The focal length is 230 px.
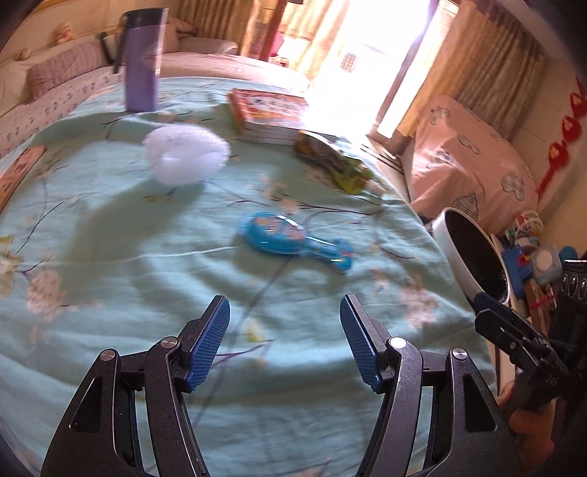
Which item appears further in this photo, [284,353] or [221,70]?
[221,70]

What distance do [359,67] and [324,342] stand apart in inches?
143.88

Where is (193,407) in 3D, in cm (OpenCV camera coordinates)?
(-5.5, 10.2, 10.3)

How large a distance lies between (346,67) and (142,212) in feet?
11.885

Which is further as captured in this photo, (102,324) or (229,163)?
(229,163)

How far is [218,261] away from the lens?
0.573 feet

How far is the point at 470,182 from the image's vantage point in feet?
2.946

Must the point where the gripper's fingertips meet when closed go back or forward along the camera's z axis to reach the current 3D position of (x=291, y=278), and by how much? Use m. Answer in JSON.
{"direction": "forward", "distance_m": 0.053}

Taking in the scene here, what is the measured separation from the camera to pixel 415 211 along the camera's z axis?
3.648ft

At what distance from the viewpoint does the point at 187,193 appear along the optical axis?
210 mm

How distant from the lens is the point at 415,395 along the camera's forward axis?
1.83 inches

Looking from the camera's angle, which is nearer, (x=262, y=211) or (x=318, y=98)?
(x=262, y=211)

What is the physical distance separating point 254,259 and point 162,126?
248 millimetres

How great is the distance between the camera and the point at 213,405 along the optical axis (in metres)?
0.108

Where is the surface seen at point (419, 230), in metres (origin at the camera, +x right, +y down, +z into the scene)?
(0.187, -0.014, 0.269)

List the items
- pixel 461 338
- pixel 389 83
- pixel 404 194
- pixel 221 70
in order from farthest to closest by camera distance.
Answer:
1. pixel 389 83
2. pixel 404 194
3. pixel 221 70
4. pixel 461 338

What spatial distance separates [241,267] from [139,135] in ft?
0.812

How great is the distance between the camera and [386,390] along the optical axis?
6.1cm

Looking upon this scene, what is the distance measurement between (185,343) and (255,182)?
201 mm

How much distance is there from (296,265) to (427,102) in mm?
2073

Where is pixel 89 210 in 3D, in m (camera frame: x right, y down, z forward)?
(-0.189, -0.030, 0.161)

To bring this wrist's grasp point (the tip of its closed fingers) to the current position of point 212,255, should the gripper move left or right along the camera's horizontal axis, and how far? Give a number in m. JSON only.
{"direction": "left", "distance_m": 0.056}

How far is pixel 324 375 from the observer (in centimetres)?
13.6

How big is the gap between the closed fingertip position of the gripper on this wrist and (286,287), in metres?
0.047

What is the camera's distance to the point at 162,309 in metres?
0.137

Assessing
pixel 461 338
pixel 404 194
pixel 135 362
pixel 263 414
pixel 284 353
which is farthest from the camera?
pixel 404 194

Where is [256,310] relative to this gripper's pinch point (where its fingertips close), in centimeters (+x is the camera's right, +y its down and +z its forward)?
(-1.8, 1.6, 2.7)
